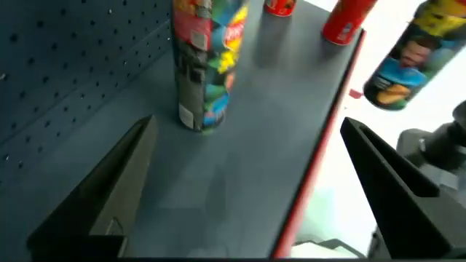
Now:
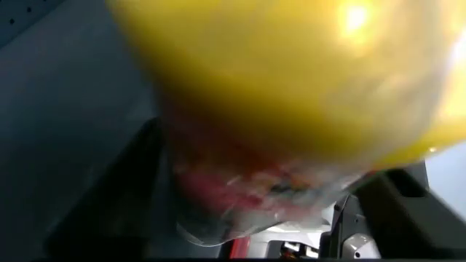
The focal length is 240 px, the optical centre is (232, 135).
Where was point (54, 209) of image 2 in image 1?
[171, 186]
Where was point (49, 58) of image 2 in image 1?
[169, 84]
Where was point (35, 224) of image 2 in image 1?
[159, 194]
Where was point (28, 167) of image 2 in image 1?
[156, 157]
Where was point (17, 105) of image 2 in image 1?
[150, 115]
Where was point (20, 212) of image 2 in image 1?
[151, 184]
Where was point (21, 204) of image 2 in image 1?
[152, 180]
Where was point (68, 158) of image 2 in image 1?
[179, 154]
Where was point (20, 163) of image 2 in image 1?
[152, 153]
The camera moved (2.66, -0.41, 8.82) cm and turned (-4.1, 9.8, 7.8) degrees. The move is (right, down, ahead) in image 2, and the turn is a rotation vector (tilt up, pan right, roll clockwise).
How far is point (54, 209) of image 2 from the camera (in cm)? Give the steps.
In image 1: (171, 186)
Lens distortion: small
Without the rotation = (171, 186) rotated by (4.1, -9.8, -7.8) degrees = (133, 182)
Disparity in x = 133 - 54 = 79 px
Pixels from centre = 133 - 232 = -99 px
Depth = (focal length * move right - pixels from centre * move ahead) / disparity = (240 * 2.66 - (-99) * 8.82) / 79 = (638.4 - (-873.18)) / 79 = 1511.58 / 79 = 19.1 cm
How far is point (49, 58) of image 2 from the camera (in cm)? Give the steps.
In image 1: (169, 84)
Lens distortion: small
Without the rotation = (169, 84) rotated by (4.1, -9.8, -7.8) degrees = (113, 75)
Disparity in x = 113 - 49 = 64 px
Pixels from centre = 113 - 232 = -119 px
Depth = (focal length * move right - pixels from centre * move ahead) / disparity = (240 * 2.66 - (-119) * 8.82) / 64 = (638.4 - (-1049.58)) / 64 = 1687.98 / 64 = 26.4 cm
